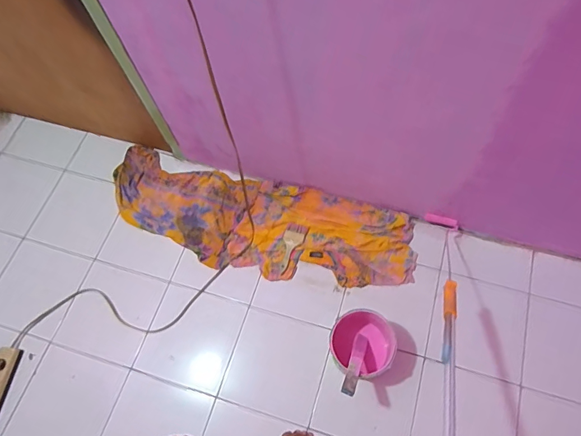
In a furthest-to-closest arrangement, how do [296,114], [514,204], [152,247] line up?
1. [152,247]
2. [514,204]
3. [296,114]

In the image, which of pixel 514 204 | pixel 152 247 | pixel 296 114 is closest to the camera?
pixel 296 114

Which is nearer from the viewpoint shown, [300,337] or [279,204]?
[300,337]

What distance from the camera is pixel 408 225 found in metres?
1.428

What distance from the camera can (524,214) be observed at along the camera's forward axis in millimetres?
1323

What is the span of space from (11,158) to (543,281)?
2.027 m

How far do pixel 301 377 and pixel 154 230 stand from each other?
0.730 m

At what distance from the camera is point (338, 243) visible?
1428mm

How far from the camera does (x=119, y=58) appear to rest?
3.912ft

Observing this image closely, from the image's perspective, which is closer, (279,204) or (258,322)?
(258,322)

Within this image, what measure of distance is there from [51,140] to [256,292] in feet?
3.502

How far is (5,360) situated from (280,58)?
49.46 inches

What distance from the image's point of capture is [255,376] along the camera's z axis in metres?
1.304

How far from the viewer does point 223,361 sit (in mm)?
1329

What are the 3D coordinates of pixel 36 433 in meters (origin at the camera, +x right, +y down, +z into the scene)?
(-0.767, 0.653, 1.287)

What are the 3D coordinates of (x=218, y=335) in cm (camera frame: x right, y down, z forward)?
(-23.5, 38.6, 135.8)

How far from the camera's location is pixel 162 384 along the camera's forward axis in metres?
1.306

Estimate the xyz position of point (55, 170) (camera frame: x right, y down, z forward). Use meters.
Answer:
(-0.958, -0.193, 1.731)

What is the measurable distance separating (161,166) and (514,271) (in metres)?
1.331

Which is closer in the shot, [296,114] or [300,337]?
[296,114]

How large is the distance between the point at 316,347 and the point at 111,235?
0.839 m

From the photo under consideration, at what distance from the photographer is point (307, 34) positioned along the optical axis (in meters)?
0.899

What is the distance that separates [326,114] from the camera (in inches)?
44.31
